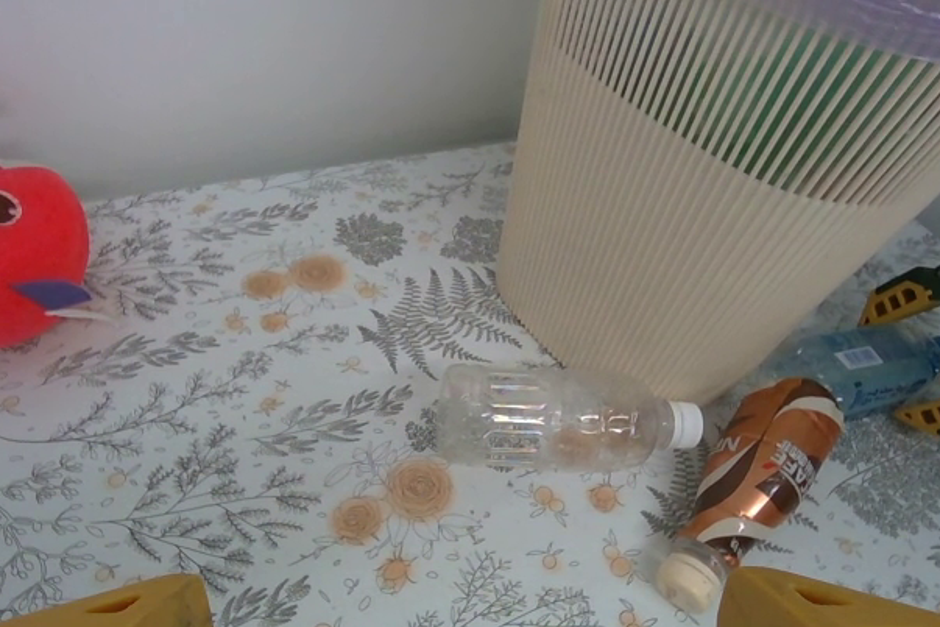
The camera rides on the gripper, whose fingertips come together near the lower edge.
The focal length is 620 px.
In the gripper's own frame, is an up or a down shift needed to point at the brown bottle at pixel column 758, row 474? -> Down
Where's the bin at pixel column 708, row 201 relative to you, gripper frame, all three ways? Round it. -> Right by 12 cm; up by 2 cm; forward by 23 cm
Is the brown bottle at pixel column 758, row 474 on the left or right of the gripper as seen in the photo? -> Right
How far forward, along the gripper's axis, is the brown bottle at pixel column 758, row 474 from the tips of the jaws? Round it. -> 23 cm
